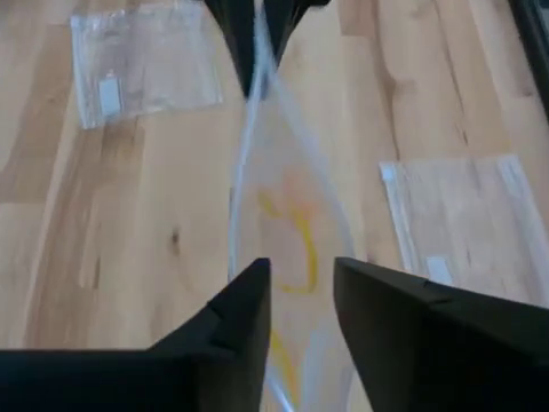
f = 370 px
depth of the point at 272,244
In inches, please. 13.9
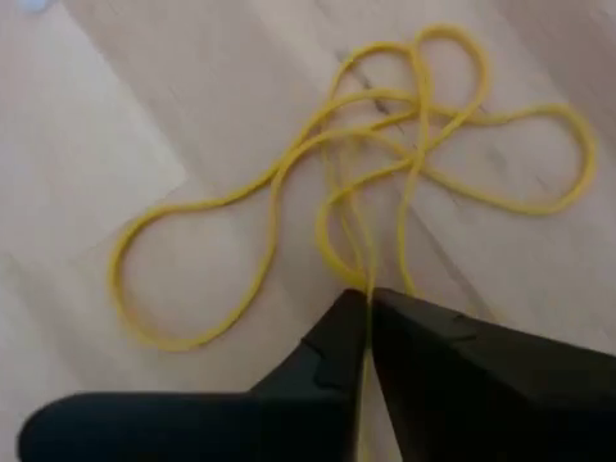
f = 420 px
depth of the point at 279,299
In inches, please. 4.3
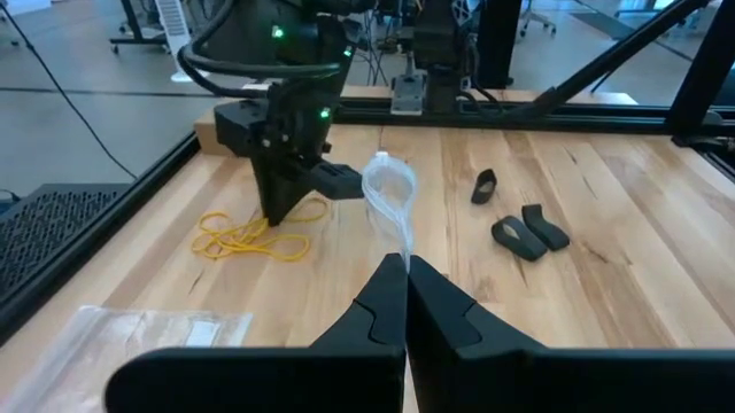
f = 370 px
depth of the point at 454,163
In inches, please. 20.1
